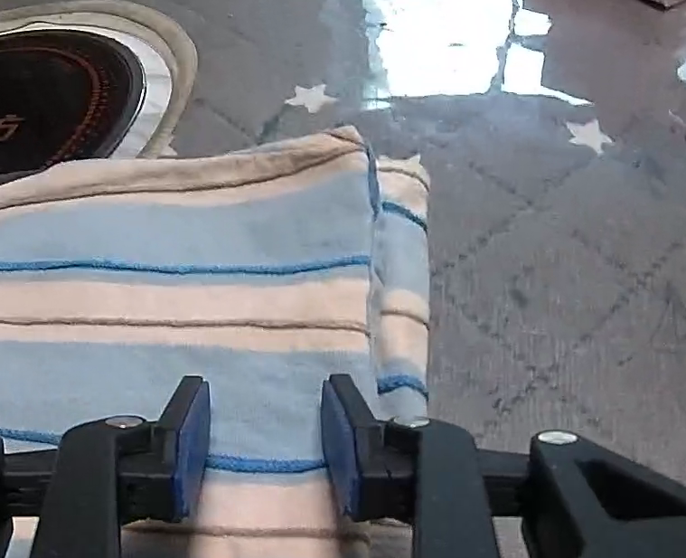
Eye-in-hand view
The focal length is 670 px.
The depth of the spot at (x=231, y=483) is 5.5 inches.
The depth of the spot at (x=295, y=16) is 14.5 inches.
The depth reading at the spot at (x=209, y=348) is 6.7 inches.
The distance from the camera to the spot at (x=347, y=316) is 7.0 inches.
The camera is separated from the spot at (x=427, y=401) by 7.4 inches.
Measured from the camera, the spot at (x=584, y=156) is 10.4 inches away.
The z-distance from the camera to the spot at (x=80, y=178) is 9.9 inches.
